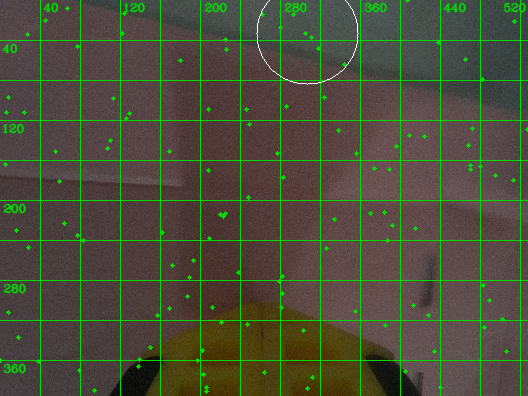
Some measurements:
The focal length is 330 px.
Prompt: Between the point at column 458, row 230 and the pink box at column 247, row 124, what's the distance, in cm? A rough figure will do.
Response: approximately 9cm

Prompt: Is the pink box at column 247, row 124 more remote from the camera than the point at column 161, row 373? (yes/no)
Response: yes

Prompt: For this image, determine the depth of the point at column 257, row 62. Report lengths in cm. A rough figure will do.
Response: approximately 9cm

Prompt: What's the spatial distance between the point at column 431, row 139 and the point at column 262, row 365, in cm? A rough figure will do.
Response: approximately 9cm

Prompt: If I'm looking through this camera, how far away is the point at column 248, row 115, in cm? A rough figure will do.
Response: approximately 9cm

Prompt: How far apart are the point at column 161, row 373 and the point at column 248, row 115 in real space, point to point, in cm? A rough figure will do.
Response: approximately 6cm

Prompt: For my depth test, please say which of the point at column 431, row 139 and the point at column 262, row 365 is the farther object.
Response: the point at column 431, row 139

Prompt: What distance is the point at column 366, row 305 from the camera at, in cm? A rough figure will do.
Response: approximately 11cm

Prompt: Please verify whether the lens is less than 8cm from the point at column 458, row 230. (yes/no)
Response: no

